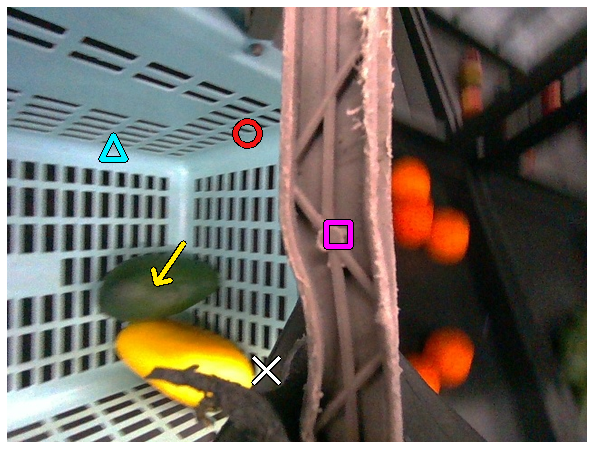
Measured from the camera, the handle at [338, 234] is 69 mm away.
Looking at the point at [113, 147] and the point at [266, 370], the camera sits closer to the point at [266, 370].
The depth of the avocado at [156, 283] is 305 mm.
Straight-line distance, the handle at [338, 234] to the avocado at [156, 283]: 272 mm.
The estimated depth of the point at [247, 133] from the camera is 280 mm.
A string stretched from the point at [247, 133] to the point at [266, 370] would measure 234 mm.
